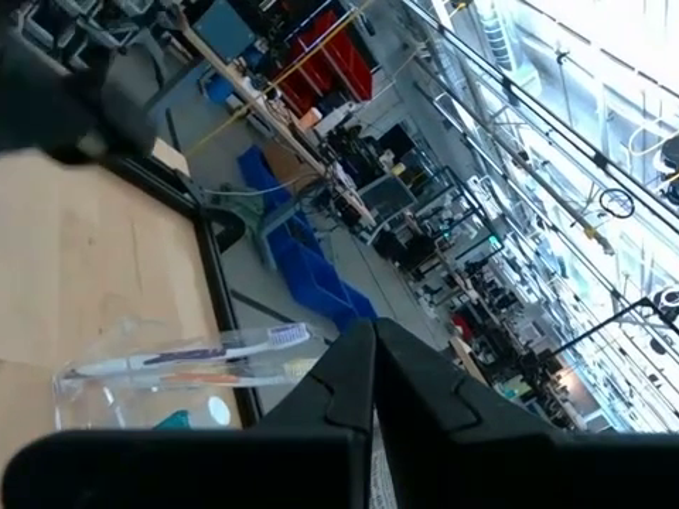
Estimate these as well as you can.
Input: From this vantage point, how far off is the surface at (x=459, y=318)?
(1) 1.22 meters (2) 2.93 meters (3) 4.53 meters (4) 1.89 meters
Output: 3
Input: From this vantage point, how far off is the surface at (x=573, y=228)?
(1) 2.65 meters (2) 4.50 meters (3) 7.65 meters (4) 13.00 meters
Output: 2
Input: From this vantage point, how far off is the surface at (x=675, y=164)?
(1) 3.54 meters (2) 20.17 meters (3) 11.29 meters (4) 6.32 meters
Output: 1
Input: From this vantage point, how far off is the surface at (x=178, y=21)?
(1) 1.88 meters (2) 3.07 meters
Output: 1
